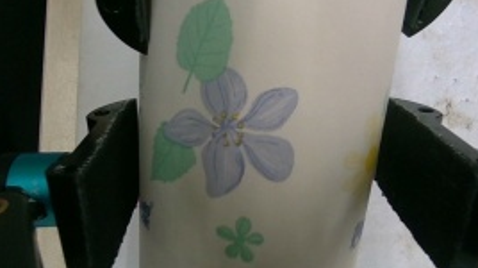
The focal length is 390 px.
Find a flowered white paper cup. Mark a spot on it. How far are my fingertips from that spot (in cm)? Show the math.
Where the fingertips would meet: pixel (258, 168), depth ≈ 11.2 cm
Flowered white paper cup: pixel (279, 4), depth ≈ 5.7 cm
Ahead = object depth − fingertip depth = 5.7 − 11.2 = -5.5 cm
Right of the fingertips ≈ -0.1 cm
Down from the fingertips ≈ -2.7 cm
Distance = √(ahead² + right² + down²) = √((-5.5)² + (-0.1)² + (-2.7)²) = 6.1 cm
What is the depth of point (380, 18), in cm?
6.3
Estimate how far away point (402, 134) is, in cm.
8.2
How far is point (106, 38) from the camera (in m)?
0.167
